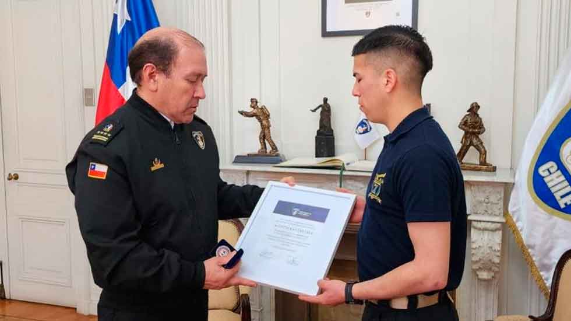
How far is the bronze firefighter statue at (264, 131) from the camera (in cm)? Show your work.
Endpoints: (250, 98), (277, 153)
Actual span: about 35.6 cm
Apparent span = sqrt((277 - 250)^2 + (153 - 98)^2) = 61 px
Focal length: about 540 px
Depth = focal length * actual span / apparent span = 540 * 35.6 / 61 = 315.1 cm
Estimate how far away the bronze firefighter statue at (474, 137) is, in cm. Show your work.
Endpoints: (473, 101), (492, 171)
Actual span: about 36.9 cm
Apparent span = sqrt((492 - 473)^2 + (171 - 101)^2) = 73 px
Depth = focal length * actual span / apparent span = 540 * 36.9 / 73 = 273.0 cm
